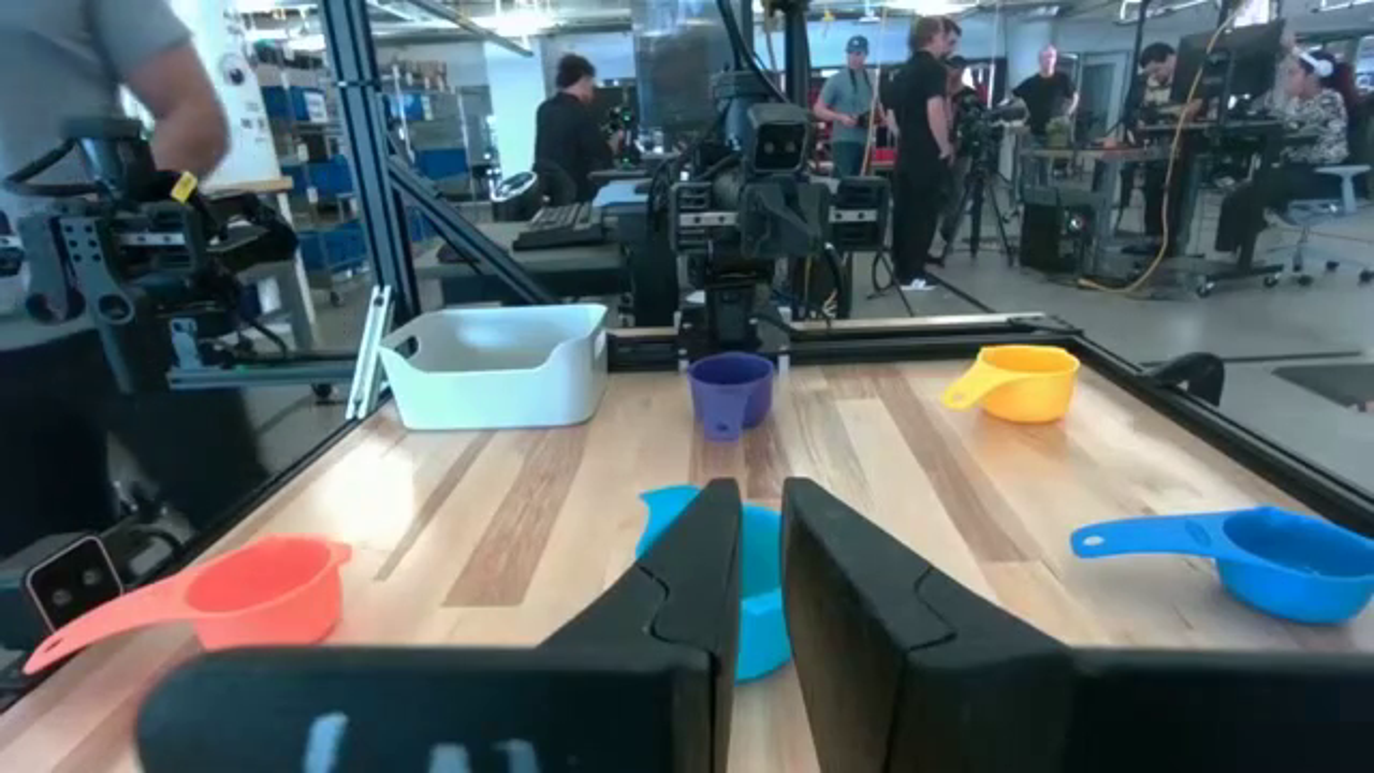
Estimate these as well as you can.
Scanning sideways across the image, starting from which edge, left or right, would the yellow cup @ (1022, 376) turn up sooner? right
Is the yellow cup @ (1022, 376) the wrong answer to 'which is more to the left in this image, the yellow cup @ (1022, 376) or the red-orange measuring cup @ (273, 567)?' yes
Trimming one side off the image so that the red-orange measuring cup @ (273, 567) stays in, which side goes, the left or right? right
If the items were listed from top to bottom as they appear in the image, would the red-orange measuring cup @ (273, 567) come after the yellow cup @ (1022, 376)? yes
